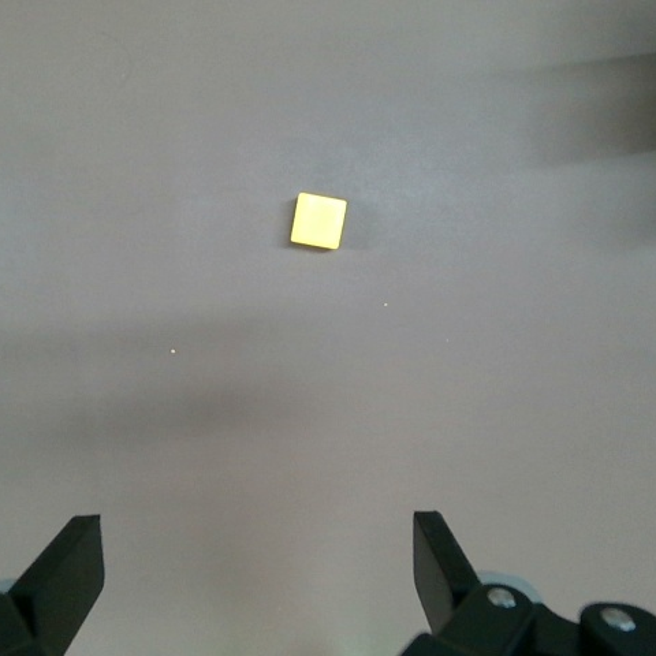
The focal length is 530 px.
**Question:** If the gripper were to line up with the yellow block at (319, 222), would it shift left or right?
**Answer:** Right.

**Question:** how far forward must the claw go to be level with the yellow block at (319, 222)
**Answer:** 391 mm.

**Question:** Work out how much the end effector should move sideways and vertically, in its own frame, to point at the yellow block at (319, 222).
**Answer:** Right: 41 mm; up: 125 mm.

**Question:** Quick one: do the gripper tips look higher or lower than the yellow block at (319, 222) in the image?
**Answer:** Lower.

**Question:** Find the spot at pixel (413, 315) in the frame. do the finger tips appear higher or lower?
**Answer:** Lower.

